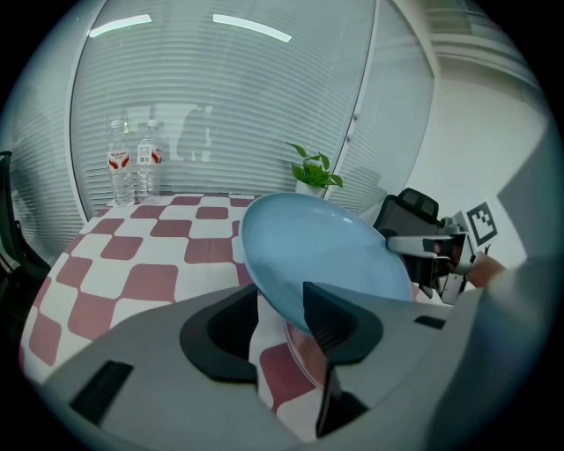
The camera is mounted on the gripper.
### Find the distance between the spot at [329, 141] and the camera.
~52.2 cm.

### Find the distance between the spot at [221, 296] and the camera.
~7.0 cm.

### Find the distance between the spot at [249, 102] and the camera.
~33.4 cm.

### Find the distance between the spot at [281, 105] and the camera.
~37.2 cm.

